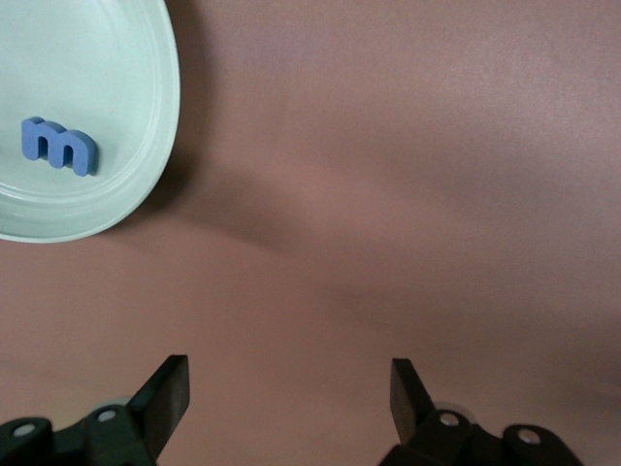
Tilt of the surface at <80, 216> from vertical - 36 degrees
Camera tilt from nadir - 26 degrees
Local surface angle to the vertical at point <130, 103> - 86 degrees
